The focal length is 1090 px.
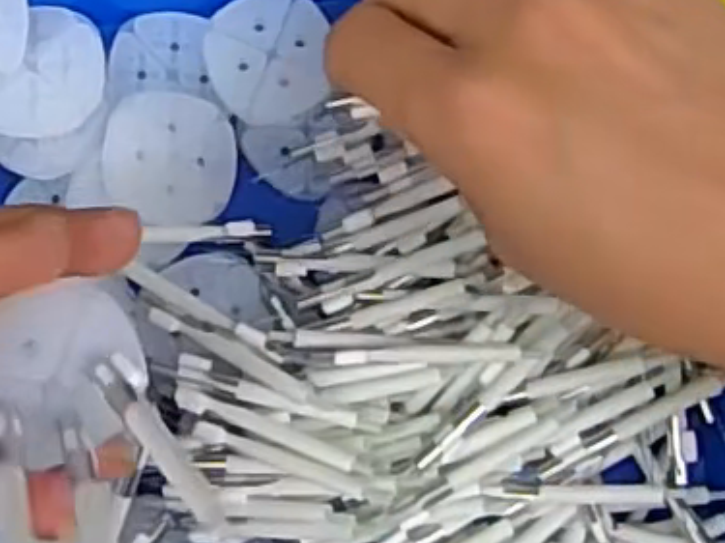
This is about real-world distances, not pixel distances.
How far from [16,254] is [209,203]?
0.102 m

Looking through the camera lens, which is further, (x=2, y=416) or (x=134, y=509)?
(x=134, y=509)

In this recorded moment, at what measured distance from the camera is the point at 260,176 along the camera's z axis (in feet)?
1.013

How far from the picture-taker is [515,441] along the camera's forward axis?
283 millimetres

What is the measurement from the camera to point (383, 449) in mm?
282

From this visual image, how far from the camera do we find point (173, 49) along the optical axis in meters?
0.306

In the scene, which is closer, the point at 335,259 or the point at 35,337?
the point at 35,337

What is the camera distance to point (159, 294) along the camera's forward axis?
0.290m

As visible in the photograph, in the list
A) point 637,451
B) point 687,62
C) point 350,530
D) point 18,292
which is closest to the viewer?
point 18,292

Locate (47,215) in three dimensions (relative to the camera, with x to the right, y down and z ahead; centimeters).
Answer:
(-5.8, -1.0, 20.2)

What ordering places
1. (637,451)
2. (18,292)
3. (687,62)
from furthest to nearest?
1. (637,451)
2. (687,62)
3. (18,292)

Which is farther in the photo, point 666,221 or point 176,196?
point 176,196

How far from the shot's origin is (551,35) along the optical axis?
22.3cm

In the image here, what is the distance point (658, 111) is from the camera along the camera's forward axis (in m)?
0.220

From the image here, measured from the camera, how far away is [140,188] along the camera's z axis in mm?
290

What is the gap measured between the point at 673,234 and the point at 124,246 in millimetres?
111

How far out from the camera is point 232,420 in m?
0.280

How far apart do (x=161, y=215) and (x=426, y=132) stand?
94 millimetres

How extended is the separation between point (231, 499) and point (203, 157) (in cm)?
9.1

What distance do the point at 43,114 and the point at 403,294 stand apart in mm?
108

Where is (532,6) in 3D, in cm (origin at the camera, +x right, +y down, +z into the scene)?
(3.6, -5.6, 22.6)

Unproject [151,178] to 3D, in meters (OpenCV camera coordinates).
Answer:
(-0.056, -0.025, 0.291)

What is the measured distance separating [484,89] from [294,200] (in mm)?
101
